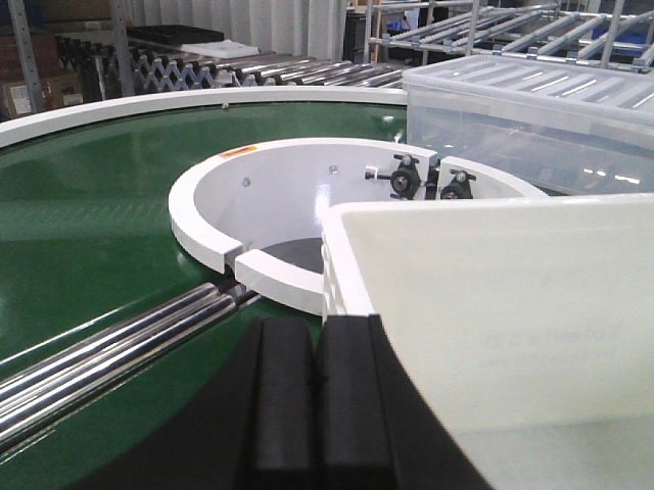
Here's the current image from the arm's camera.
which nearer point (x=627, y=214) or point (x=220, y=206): point (x=627, y=214)
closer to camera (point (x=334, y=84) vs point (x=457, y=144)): point (x=457, y=144)
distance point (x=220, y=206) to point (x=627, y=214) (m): 0.73
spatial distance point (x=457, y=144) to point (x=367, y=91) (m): 0.64
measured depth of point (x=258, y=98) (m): 1.66
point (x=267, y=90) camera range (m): 1.66
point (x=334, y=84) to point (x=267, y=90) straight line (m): 0.54
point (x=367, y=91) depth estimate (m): 1.64
